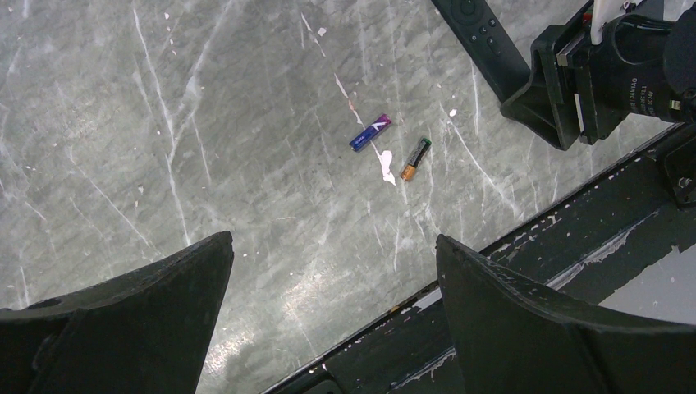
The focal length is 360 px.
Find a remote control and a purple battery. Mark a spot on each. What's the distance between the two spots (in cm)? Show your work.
Remote control: pixel (472, 20), depth ≈ 32.5 cm
Purple battery: pixel (382, 122), depth ≈ 31.8 cm
Difference in the image plane ≈ 12.7 cm
Depth difference = 32.5 - 31.8 = 0.7 cm
Distance = sqrt(difference in the image plane^2 + depth difference^2) = sqrt(12.7^2 + 0.7^2) = 12.7 cm
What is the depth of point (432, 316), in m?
0.349
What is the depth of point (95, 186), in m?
0.288
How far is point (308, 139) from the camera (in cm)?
31.7
